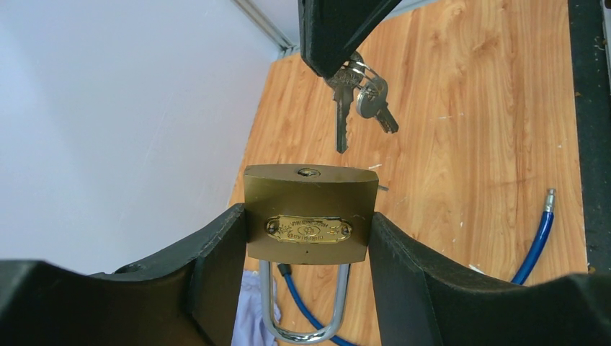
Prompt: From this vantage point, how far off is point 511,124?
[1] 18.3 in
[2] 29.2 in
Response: 1

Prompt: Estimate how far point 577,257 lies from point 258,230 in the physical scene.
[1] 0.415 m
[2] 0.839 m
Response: 1

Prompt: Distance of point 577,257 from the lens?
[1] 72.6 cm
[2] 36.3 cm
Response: 2

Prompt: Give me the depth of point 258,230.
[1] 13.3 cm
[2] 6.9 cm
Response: 1

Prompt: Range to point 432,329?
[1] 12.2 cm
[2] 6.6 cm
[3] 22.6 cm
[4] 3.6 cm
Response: 2

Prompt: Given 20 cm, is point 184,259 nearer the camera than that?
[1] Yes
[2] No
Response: 1

